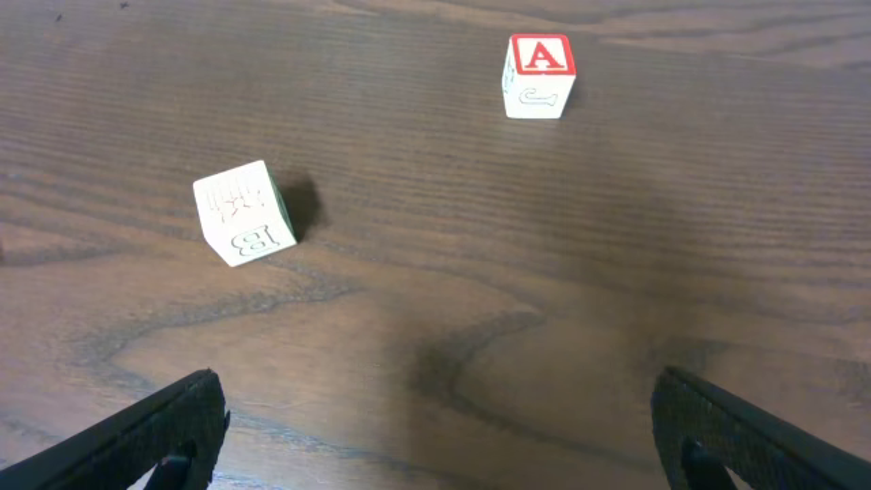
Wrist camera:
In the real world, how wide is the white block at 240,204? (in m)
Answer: The white block at 240,204 measures 0.033 m across.
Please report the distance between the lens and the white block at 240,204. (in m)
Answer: Looking through the camera, the white block at 240,204 is about 0.180 m away.
